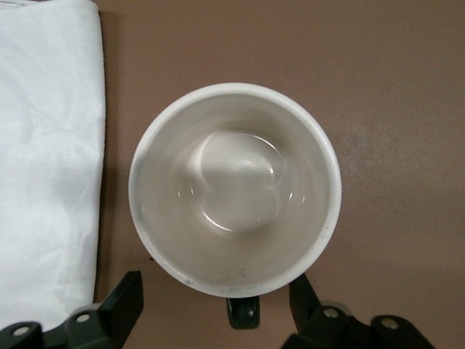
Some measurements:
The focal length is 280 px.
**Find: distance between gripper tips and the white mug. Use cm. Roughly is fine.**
6

